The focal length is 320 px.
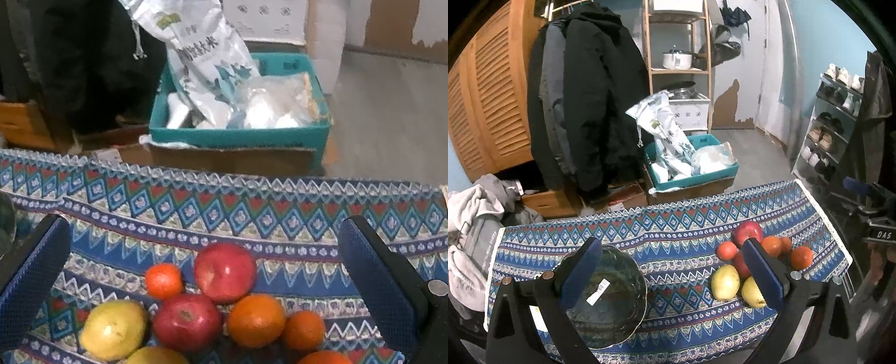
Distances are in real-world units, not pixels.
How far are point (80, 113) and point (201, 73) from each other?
0.512m

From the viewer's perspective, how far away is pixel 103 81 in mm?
742

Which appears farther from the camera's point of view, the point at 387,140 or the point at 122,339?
the point at 387,140

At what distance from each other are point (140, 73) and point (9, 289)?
690 millimetres

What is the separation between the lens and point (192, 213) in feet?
1.474

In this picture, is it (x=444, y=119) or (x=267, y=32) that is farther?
(x=444, y=119)

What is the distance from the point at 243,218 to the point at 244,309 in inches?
5.78

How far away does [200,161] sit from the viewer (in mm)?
642

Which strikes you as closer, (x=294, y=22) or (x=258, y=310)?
(x=258, y=310)

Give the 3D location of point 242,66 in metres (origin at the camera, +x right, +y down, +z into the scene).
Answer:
(0.043, -0.258, 0.692)

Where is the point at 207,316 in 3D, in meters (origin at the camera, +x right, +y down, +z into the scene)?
(-0.015, 0.139, 0.311)

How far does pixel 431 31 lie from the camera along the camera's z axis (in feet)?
4.396

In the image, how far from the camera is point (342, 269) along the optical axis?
1.289ft

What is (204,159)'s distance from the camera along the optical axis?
64.1 cm

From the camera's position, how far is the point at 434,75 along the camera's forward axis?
1.362 metres

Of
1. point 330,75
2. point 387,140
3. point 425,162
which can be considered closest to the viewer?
point 425,162

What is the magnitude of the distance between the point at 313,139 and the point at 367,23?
1.210 m

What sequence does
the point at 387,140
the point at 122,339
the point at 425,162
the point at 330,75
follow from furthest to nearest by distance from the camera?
the point at 330,75 > the point at 387,140 > the point at 425,162 > the point at 122,339

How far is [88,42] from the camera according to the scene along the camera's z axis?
639mm

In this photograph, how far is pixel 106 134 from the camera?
901mm

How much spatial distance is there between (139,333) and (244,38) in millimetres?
705

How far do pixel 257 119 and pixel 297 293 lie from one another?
35.4 cm

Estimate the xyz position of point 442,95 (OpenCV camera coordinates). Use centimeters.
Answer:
(104.8, -35.9, 124.3)
